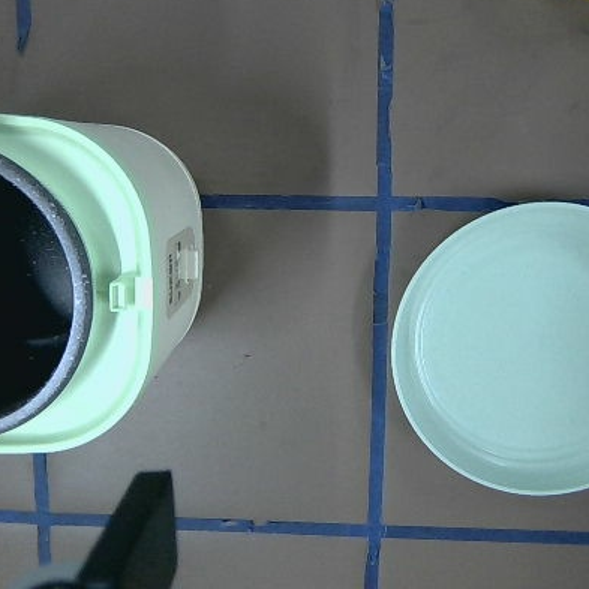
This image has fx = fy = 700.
What about the lid located at [544, 327], within 80 cm of the jaw tips? True or false?
=> true
